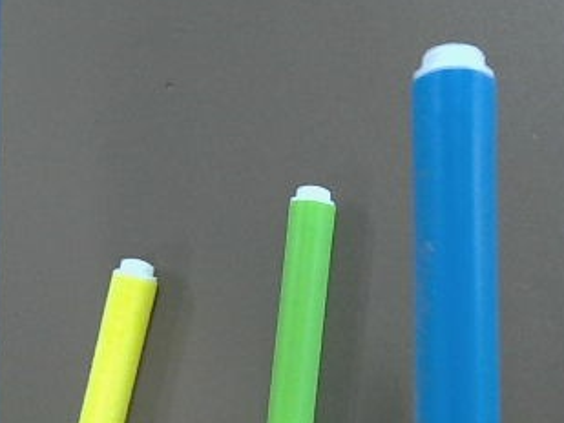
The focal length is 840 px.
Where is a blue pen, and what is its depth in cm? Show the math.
Location: (453, 90)
Endpoints: (416, 367), (497, 367)
Apparent size = 497 - 416 = 81 px
Actual size: about 1.4 cm
Depth = focal length * actual size / apparent size = 840 * 1.4 / 81 = 14.5 cm
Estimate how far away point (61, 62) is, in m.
0.323
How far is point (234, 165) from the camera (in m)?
0.305
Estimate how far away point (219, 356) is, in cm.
29.5
